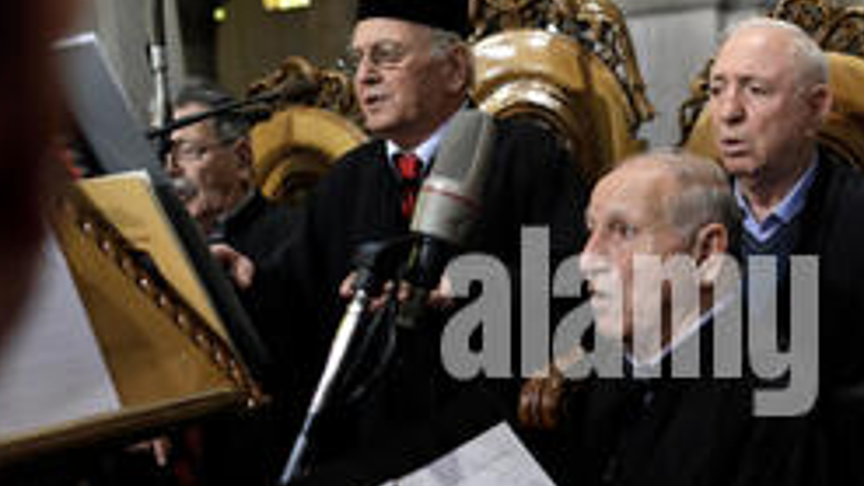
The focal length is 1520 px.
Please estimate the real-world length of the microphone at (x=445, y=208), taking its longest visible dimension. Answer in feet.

around 0.7 ft

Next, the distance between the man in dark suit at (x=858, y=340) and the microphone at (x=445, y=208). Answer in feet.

around 4.3 ft

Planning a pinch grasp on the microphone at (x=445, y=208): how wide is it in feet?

around 0.2 ft

